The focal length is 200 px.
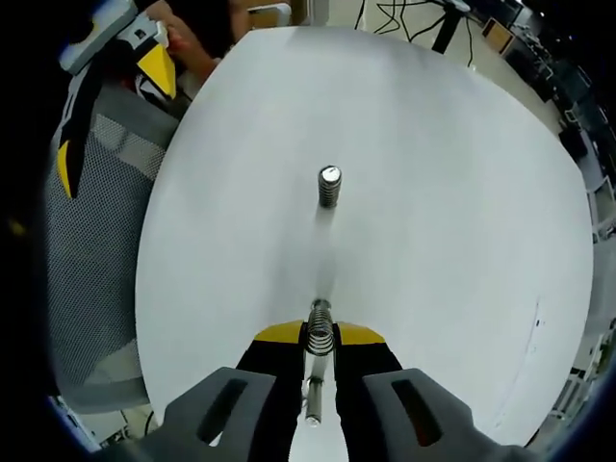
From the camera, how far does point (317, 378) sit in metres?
0.156

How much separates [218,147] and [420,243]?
9.15 inches

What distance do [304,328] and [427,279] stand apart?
0.130 meters

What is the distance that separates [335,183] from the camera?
126 millimetres

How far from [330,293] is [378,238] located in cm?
6.4

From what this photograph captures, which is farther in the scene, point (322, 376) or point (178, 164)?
point (178, 164)

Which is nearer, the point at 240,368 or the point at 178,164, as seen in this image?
the point at 240,368

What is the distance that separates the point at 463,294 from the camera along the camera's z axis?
6.45 inches

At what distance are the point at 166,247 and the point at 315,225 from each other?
0.537 ft

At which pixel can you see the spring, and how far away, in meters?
(320,332), 0.103 meters

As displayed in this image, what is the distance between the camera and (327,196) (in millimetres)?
152

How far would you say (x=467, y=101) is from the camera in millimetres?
203

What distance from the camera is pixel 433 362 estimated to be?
6.06 inches

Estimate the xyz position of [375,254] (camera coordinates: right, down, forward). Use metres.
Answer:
(0.052, 0.017, 0.172)

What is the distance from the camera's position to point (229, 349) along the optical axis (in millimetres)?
162

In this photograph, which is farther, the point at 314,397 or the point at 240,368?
the point at 314,397

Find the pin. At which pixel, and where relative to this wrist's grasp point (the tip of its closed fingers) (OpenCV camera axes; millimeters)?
[329, 186], offset (5, -94, 4)

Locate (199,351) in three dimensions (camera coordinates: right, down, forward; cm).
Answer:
(-12.0, 12.1, 16.1)

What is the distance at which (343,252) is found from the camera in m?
0.173
